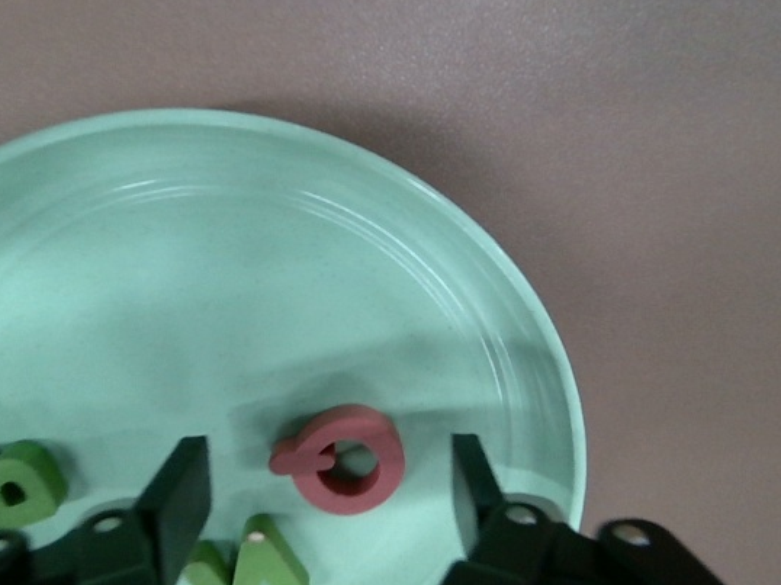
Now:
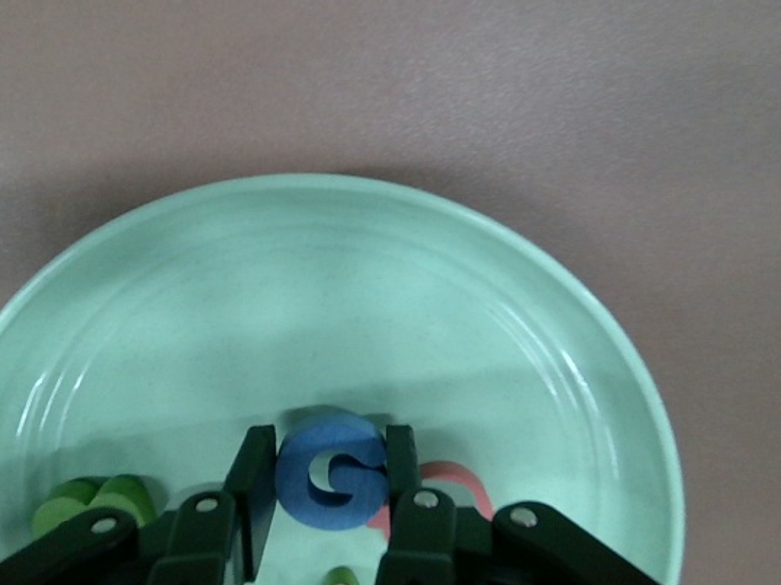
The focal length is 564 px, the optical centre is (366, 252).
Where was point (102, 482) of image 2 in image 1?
[1, 449]
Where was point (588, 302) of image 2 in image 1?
[493, 251]
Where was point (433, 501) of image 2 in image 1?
on the gripper
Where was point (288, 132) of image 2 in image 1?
[163, 66]
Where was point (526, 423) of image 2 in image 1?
[443, 376]
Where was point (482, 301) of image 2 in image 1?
[389, 249]
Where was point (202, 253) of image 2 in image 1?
[75, 206]
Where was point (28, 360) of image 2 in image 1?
out of view
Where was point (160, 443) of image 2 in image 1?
[59, 407]
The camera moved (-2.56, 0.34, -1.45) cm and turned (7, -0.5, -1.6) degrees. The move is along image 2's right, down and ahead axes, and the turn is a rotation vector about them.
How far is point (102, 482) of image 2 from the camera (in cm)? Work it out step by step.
Match in image 1: (1, 449)
Lens distortion: small
With the camera's turn undone = (1, 449) rotated by (-7, 0.5, 1.6) degrees = (-17, 518)
Shift in x = -17 - 102 = -119 px
Pixels from centre = -17 - 366 = -383 px
Depth = (focal length * move right - pixels from centre * move ahead) / shift = (564 * (-2.56) - (-383) * (-1.45)) / (-119) = (-1443.84 - 555.35) / (-119) = -1999.19 / (-119) = 16.8 cm
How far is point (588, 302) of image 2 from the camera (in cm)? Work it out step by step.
Match in image 1: (493, 251)
Lens distortion: small
With the camera's turn undone = (493, 251) rotated by (-7, 0.5, 1.6) degrees = (498, 324)
Shift in x = 498 - 588 = -90 px
Pixels from centre = 498 - 366 = 132 px
Depth = (focal length * move right - pixels from centre * move ahead) / shift = (564 * (-2.56) - 132 * (-1.45)) / (-90) = (-1443.84 - (-191.4)) / (-90) = -1252.44 / (-90) = 13.9 cm
